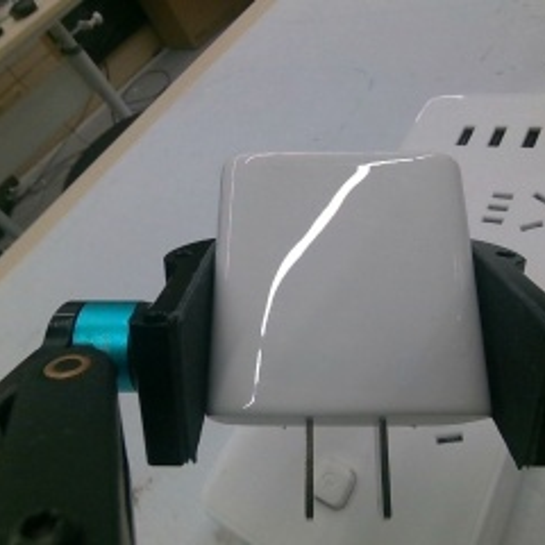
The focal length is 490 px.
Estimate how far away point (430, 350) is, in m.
0.086
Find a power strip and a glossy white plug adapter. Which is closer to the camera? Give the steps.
Power strip: pixel (530, 141), depth ≈ 20.4 cm
Glossy white plug adapter: pixel (346, 337), depth ≈ 8.8 cm
Depths: 8.8 < 20.4
Closer to the camera: glossy white plug adapter
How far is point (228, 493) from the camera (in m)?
0.163
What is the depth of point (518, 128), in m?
0.210
